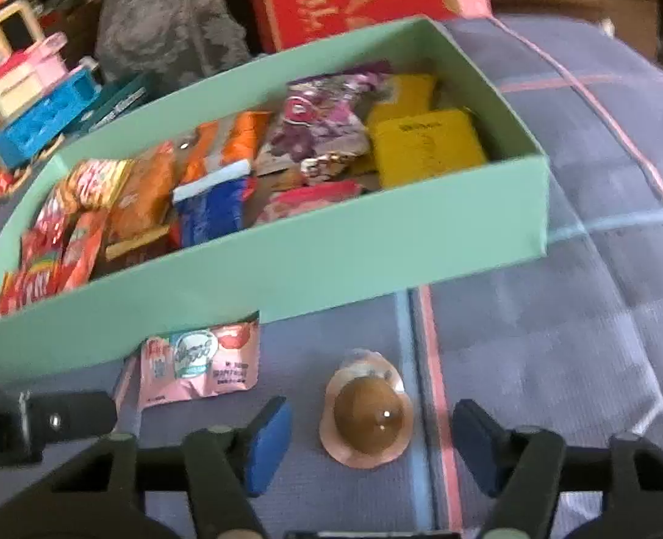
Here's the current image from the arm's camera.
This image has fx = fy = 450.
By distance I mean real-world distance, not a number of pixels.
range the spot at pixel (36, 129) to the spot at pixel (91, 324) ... 84 cm
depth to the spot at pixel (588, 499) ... 12 cm
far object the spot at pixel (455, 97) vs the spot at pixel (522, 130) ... The spot at pixel (455, 97)
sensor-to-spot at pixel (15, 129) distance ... 76 cm
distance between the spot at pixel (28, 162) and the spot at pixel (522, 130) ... 95 cm
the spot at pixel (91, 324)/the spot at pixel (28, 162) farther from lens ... The spot at pixel (28, 162)
